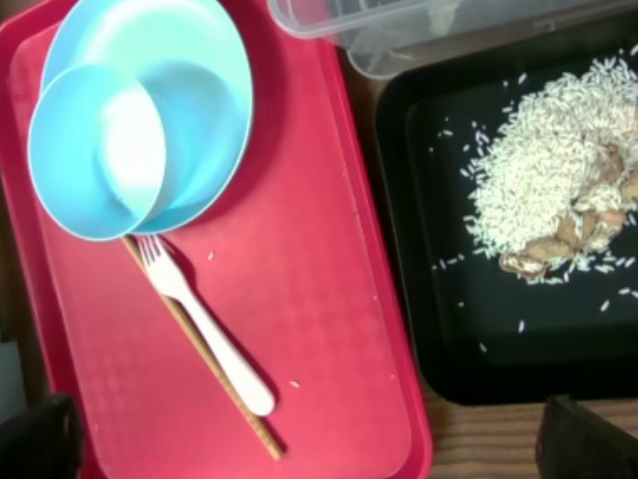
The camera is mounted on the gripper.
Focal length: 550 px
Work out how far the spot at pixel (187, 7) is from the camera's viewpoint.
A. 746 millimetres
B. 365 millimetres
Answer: B
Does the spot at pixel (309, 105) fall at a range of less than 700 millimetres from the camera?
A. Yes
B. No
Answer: A
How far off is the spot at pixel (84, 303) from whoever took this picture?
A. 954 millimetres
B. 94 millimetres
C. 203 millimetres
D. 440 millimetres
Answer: D
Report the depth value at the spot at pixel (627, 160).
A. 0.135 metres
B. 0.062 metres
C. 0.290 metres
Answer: C
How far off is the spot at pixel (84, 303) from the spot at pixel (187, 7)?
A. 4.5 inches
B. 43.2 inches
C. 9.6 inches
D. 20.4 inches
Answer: C
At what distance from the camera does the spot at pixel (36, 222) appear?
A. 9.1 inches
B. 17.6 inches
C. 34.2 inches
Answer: B
